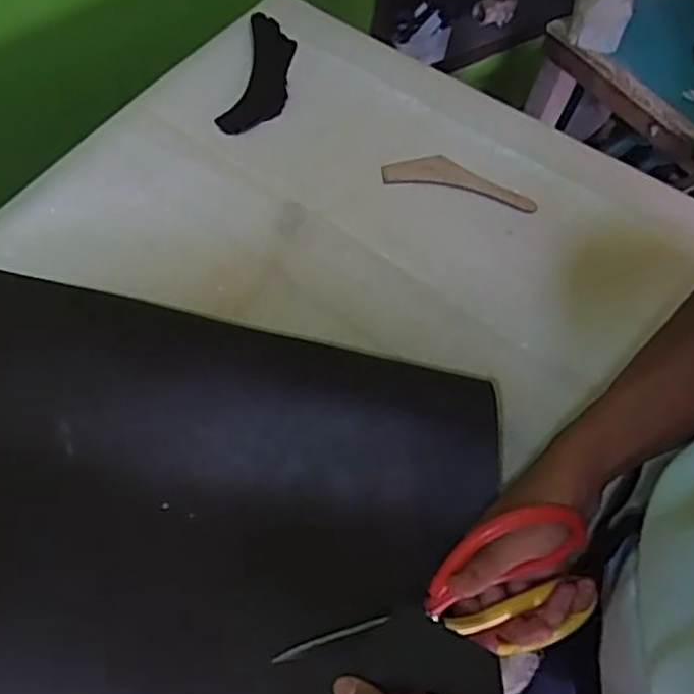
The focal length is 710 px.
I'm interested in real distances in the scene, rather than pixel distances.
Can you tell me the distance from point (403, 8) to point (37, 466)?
3.849ft

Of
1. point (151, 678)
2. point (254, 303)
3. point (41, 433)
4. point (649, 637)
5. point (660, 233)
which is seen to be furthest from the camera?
point (660, 233)

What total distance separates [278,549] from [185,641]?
0.284ft

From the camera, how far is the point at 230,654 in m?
0.488

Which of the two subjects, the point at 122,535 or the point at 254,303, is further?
the point at 254,303

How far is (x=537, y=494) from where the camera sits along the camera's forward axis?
1.568ft

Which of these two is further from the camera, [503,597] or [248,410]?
[248,410]

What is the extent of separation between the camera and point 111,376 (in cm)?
56.2

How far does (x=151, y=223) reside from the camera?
0.651 metres

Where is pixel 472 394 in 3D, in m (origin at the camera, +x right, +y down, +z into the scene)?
(0.096, 0.036, 0.572)

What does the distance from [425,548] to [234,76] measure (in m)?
0.523

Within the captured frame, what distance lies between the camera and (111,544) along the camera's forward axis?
520 millimetres

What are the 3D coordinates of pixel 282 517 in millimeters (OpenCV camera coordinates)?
(-49, 125, 538)

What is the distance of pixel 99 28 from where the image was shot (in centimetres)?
108.8

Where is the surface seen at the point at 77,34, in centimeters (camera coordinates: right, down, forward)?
(-42.4, -49.3, 104.5)

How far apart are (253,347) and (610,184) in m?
0.406

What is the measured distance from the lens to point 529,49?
161.7cm

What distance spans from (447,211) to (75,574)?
457 millimetres

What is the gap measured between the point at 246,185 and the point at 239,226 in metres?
0.053

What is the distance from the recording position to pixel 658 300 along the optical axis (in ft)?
2.181

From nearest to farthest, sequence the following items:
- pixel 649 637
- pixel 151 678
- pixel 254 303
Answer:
pixel 649 637 < pixel 151 678 < pixel 254 303

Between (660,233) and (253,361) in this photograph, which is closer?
(253,361)

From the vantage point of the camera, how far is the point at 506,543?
1.488 ft
